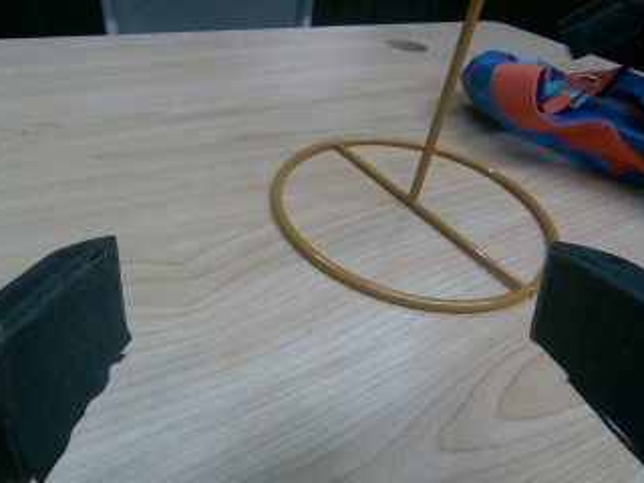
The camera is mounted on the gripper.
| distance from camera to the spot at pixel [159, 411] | 0.142 m. |
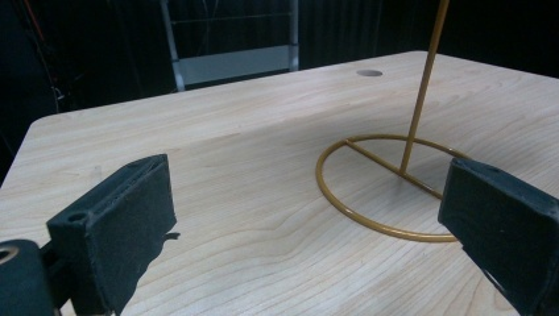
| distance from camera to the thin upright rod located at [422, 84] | 0.220 m. |
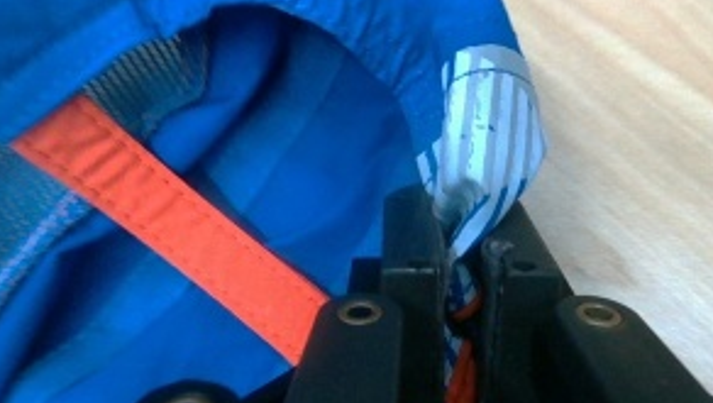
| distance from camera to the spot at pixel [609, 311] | 0.068 m. |
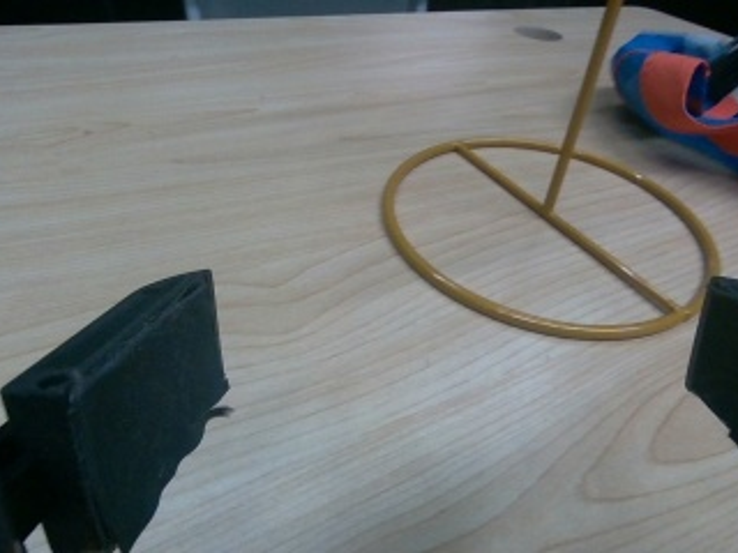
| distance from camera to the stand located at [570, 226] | 0.231 m. |
